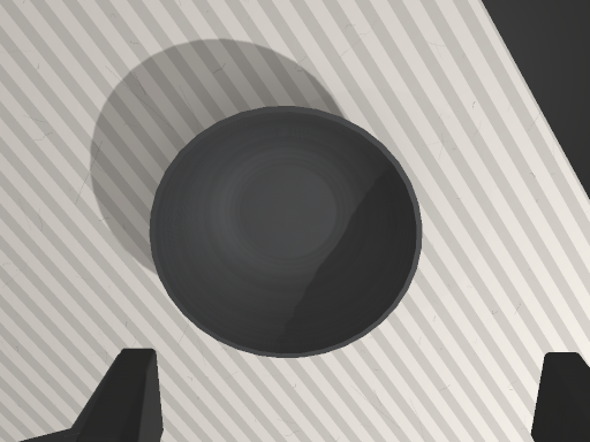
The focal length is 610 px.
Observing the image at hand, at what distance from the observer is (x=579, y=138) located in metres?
1.099

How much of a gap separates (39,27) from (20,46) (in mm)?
16

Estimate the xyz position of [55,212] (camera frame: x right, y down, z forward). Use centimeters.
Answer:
(-14.5, -0.5, 36.7)

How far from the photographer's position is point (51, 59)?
33.5 cm

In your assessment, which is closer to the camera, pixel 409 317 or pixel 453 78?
pixel 453 78

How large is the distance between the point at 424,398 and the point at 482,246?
0.115 meters

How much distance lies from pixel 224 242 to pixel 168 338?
0.083 m

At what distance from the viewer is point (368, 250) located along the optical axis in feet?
1.170

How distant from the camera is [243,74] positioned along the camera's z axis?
33.7 centimetres

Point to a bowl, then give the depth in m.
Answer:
[286, 231], 0.366 m

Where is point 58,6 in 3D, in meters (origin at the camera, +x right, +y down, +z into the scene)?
(-0.127, -0.115, 0.325)

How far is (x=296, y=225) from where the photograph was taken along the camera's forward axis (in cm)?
36.4

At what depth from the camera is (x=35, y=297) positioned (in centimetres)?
38.8

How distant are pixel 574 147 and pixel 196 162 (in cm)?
96.7

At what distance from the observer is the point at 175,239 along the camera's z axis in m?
0.340

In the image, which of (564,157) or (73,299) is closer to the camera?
(564,157)

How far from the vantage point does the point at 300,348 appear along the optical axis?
0.347m

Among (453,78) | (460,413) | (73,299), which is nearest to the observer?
(453,78)
